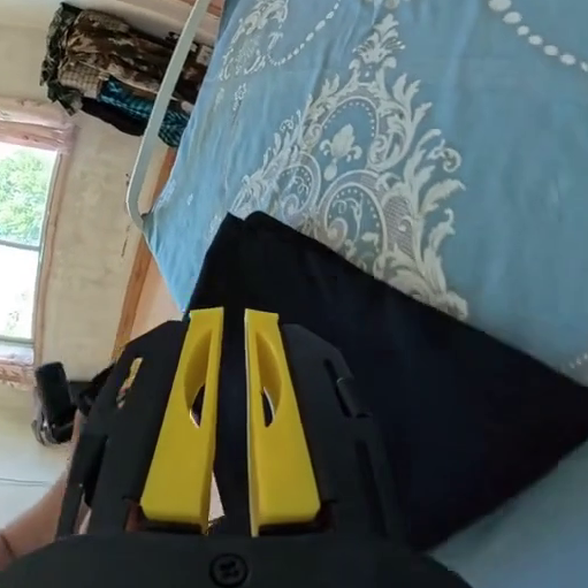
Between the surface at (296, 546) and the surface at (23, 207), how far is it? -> 3.18 m
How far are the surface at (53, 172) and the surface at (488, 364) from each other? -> 2.92 m
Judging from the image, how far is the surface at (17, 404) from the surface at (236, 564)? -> 4.14 m
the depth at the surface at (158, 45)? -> 1.36 m
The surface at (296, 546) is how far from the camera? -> 0.05 m
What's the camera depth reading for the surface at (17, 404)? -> 2.60 m
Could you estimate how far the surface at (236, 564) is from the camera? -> 0.04 m
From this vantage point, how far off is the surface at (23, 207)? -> 2.09 m
